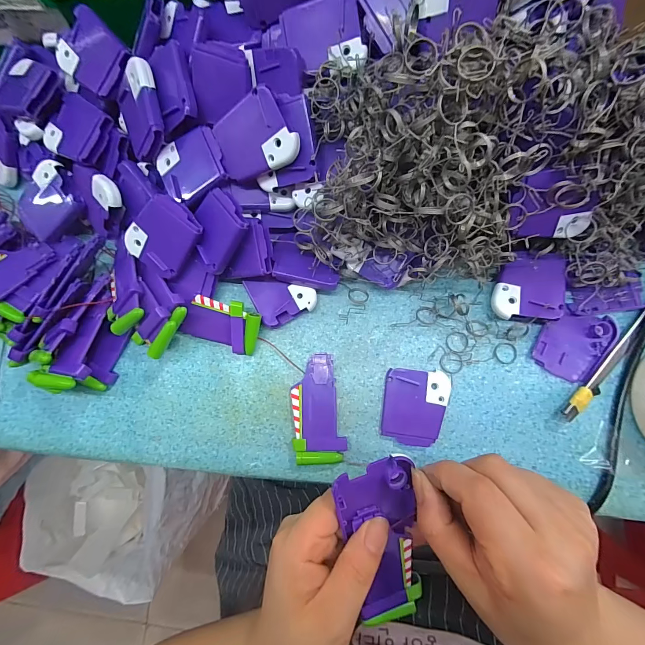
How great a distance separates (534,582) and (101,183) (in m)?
0.377

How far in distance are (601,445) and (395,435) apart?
0.159 meters

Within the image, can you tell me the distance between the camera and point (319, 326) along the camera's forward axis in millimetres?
300

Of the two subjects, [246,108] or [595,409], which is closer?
[246,108]

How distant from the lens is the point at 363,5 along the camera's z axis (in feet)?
0.744

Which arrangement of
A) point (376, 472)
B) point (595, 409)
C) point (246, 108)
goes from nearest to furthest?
1. point (376, 472)
2. point (246, 108)
3. point (595, 409)

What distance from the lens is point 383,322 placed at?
296 mm

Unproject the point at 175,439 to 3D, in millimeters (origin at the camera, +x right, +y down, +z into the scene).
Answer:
(-129, 103, 293)

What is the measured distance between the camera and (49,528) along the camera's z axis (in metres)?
0.653

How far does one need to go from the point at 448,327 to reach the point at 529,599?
7.38 inches

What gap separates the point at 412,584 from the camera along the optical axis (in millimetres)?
229

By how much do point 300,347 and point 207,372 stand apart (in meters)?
0.088

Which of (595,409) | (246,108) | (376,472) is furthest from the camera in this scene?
(595,409)

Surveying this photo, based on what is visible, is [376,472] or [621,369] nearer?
[376,472]

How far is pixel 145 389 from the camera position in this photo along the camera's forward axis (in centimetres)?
30.1

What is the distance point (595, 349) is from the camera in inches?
10.77

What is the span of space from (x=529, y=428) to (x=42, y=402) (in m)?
0.427

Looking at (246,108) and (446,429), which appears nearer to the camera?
(246,108)

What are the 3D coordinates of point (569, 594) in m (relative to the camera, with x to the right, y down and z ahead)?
(0.105, 0.115, 0.142)

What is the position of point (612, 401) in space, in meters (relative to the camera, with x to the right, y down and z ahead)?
(0.232, 0.063, 0.267)

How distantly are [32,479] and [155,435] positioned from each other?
1.813ft

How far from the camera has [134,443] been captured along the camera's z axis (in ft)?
0.965

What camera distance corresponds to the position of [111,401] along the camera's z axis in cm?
30.2
